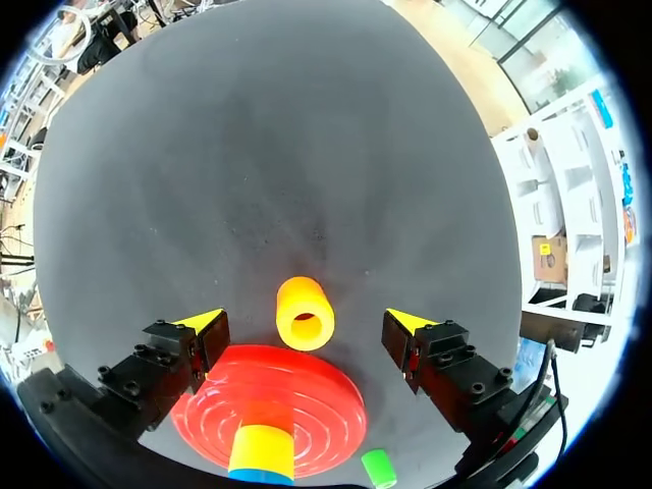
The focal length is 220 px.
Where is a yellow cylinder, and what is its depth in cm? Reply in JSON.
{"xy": [304, 311], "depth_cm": 9.3}
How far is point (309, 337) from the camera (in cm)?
9.5
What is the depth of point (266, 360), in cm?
12.6
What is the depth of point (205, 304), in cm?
13.8
